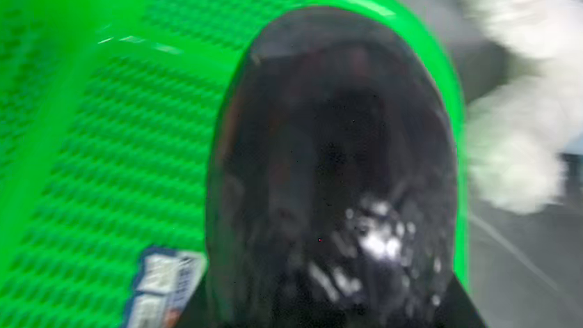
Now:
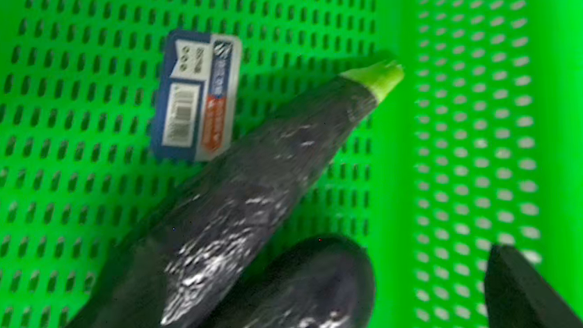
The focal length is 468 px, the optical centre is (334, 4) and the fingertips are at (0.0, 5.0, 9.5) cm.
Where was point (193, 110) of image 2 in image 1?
[153, 322]
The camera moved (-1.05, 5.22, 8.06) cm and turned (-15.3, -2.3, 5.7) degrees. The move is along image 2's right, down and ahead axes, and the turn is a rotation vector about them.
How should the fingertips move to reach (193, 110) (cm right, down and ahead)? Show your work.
Match in image 1: (153, 322)
Lens distortion: small, but non-square pixels can throw off triangulation
Depth by eye ≈ 21.3 cm
Right of the camera ≈ -6.4 cm
Down from the camera ≈ 4.5 cm
Offset = (right, down, depth) − fingertips = (-6.4, 4.5, 21.3) − (0.0, 5.0, 9.5) = (-6.4, -0.5, 11.8) cm
Between the fingers? no
